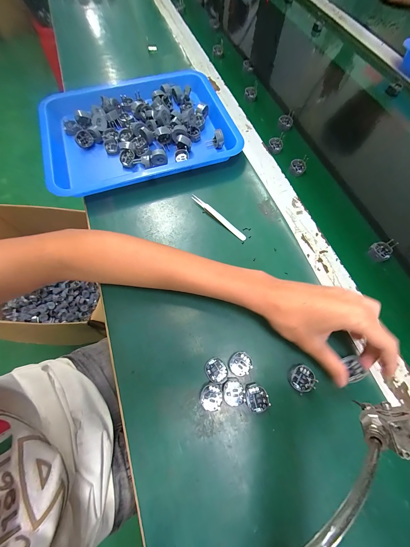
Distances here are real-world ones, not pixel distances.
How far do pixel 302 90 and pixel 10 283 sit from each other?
4.958 ft

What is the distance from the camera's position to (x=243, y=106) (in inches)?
19.82

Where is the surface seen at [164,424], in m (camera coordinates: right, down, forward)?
(-0.046, 0.169, 0.241)

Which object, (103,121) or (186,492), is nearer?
(186,492)

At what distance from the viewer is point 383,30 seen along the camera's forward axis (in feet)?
2.023

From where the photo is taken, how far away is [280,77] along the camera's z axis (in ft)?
3.388

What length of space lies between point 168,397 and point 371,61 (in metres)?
1.319

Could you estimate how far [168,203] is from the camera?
0.358m

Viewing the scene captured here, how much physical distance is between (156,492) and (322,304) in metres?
0.253

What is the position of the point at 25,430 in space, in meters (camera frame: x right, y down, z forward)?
(-0.207, 0.181, 0.248)

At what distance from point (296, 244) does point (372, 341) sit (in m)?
0.159

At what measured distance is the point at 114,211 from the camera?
356 mm

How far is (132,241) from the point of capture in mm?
249

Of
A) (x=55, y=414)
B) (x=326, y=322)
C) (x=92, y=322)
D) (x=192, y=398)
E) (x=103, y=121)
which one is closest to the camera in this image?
(x=326, y=322)

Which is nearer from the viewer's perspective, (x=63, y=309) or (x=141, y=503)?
(x=141, y=503)

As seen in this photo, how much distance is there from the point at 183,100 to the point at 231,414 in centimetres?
55.9

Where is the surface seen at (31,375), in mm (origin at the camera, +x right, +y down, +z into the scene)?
(-310, 182, 384)

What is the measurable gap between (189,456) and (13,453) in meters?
0.188

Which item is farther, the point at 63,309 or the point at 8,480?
the point at 63,309

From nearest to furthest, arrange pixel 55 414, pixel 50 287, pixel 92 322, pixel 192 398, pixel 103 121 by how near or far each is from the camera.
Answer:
1. pixel 192 398
2. pixel 55 414
3. pixel 103 121
4. pixel 92 322
5. pixel 50 287

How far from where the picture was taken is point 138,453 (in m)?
0.228

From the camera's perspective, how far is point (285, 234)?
0.329 metres

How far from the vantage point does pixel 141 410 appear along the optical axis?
246mm
